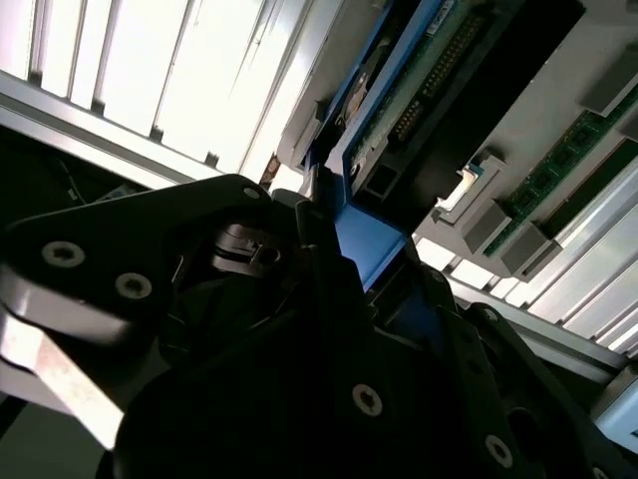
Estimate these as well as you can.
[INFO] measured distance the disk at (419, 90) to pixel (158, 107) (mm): 200
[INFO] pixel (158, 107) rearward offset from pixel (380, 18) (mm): 43
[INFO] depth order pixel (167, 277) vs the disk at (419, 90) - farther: disk at (419, 90)
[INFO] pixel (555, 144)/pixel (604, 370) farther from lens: pixel (604, 370)
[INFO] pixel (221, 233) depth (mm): 104
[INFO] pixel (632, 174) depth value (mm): 271
